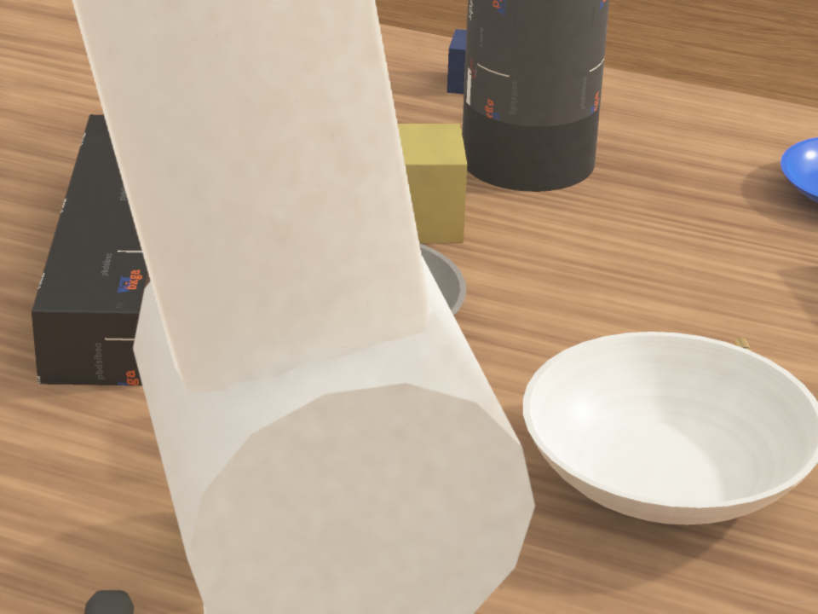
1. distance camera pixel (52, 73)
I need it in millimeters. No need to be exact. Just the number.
1170
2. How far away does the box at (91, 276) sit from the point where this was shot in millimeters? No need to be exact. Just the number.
892
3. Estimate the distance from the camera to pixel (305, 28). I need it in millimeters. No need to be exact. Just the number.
487
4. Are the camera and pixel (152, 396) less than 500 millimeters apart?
Nope.
